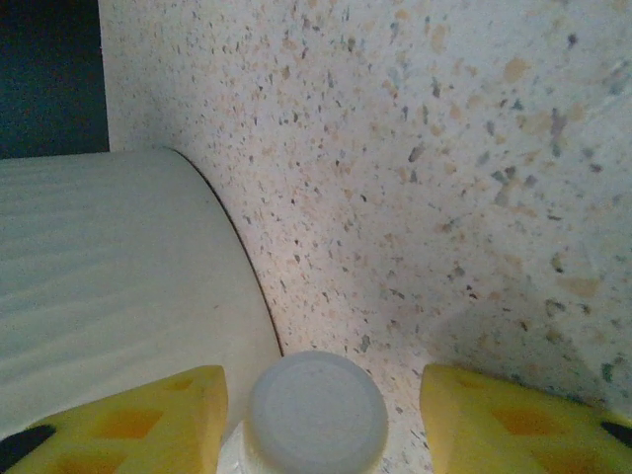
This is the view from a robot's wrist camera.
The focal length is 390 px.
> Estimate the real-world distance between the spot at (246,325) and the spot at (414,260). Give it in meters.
0.095 m
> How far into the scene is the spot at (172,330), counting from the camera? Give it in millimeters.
149 mm
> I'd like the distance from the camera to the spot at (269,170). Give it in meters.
0.137 m
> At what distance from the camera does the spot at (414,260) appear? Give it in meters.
0.092 m
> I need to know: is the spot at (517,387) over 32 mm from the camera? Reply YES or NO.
YES
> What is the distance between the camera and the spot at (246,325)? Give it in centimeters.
16.4 cm
